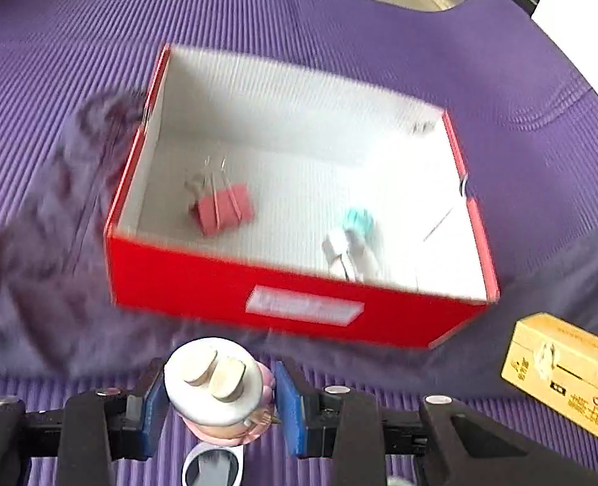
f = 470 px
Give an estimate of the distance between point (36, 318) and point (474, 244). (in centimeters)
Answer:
34.3
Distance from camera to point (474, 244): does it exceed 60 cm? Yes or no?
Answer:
no
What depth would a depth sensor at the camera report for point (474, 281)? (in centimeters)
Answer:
35.2
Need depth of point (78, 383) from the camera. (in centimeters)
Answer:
30.3
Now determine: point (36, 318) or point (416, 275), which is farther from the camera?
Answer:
point (416, 275)
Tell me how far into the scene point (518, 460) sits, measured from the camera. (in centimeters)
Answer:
6.9
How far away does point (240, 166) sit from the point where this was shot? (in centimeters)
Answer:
46.1
